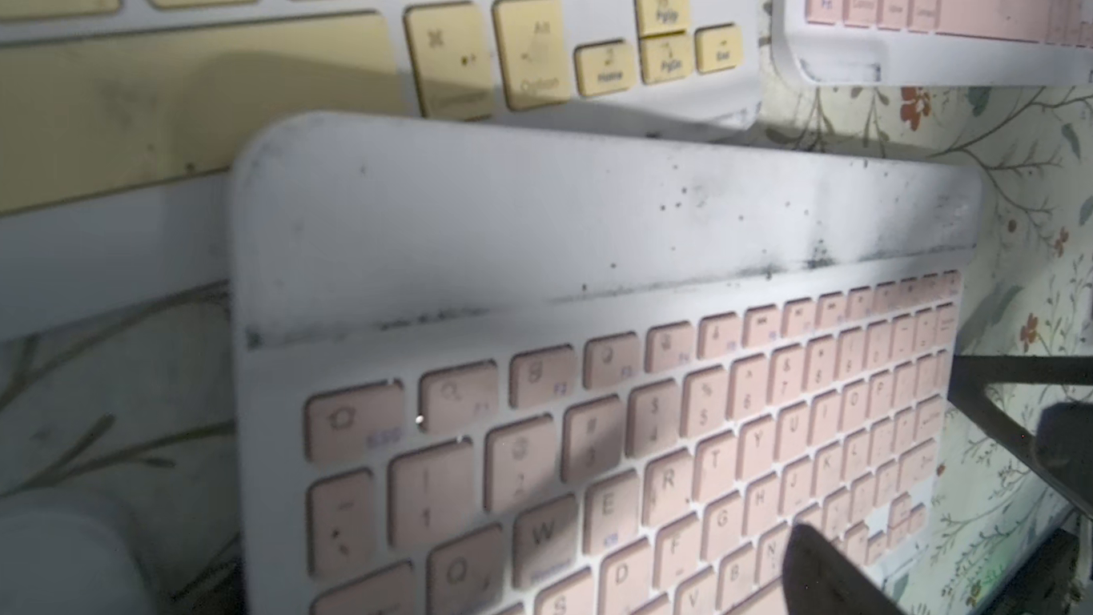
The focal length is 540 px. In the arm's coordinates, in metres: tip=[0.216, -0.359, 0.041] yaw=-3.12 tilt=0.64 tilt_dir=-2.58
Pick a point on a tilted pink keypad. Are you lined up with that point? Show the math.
Tilted pink keypad: pixel (604, 452)
Where the gripper would land, going straight down: (520, 531)
Gap right in the picture ~ 0.019 m
Gap up in the picture ~ 0.009 m
Picture right, in the arm's axes = (cos(yaw), sin(yaw)) = (cos(-3.12), sin(-3.12)) = (-1.000, -0.022)
Picture up, in the arm's axes = (-sin(yaw), cos(yaw)) = (0.022, -1.000)
Move = gap right * picture right + gap up * picture up = 0.019 * (-1.000, -0.022) + 0.009 * (0.022, -1.000) = (-0.019, -0.009) m
New position = tip + move = (0.216, -0.359) + (-0.019, -0.009) = (0.197, -0.368) m
Distance to move = sqrt((-0.019)**2 + (-0.009)**2) = 0.021 m
Lined up (within 0.02 m)? 0.021 >= 0.02, so no
